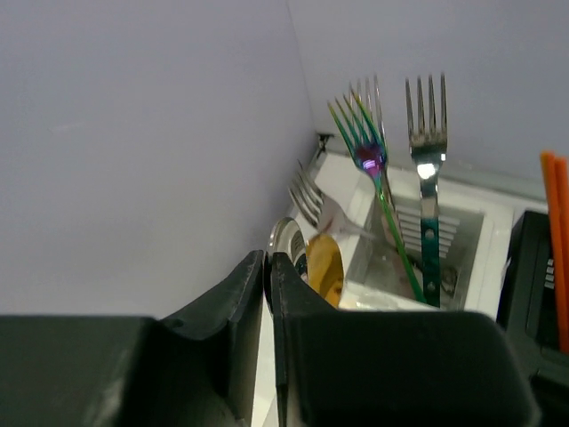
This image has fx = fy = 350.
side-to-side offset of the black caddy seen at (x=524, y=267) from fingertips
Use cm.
right: 15.2 cm
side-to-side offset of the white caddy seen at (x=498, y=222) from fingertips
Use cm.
right: 14.6 cm
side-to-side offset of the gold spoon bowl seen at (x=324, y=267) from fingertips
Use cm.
right: 2.9 cm
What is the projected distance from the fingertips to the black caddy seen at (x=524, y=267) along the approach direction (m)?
0.028 m
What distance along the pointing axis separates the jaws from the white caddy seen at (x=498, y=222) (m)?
0.059 m
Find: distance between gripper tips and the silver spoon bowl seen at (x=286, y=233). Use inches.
0.5 in
